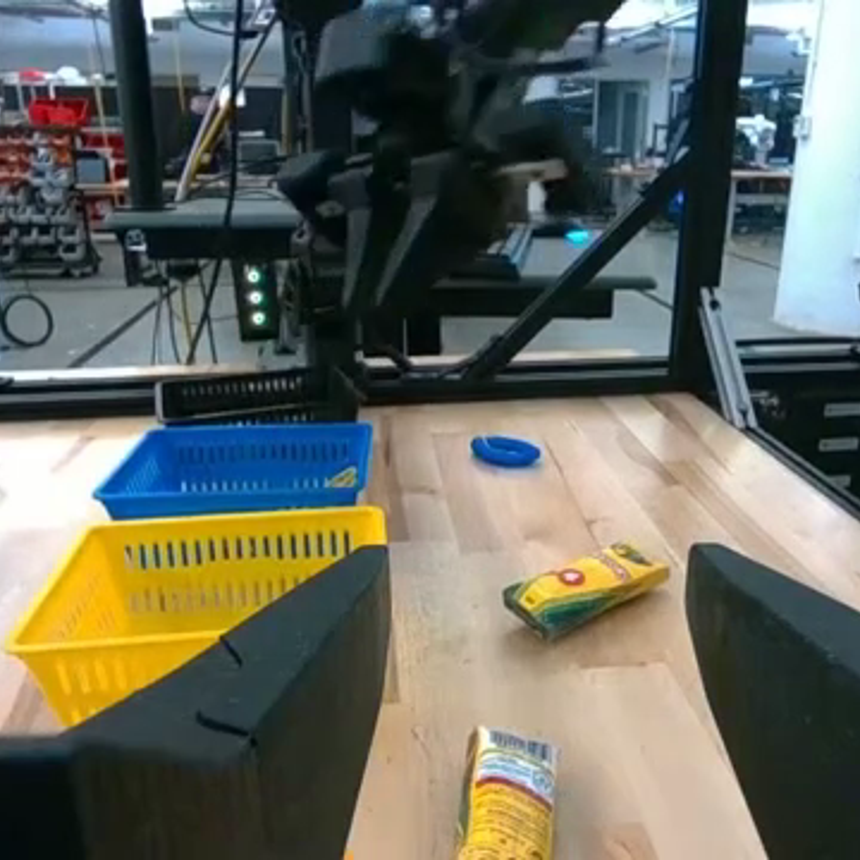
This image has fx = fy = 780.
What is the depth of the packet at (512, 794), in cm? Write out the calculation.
Physical size ≈ 3.3 cm
Opposite edges: (463, 792), (554, 796)
Size in pixels = sqrt((554 - 463)^2 + (796 - 792)^2) = 91 px
Depth = focal length * physical size / size in pixels = 780 * 3.3 / 91 = 28.3 cm
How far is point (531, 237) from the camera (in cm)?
133.2
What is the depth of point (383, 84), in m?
0.374
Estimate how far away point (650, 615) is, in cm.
42.0
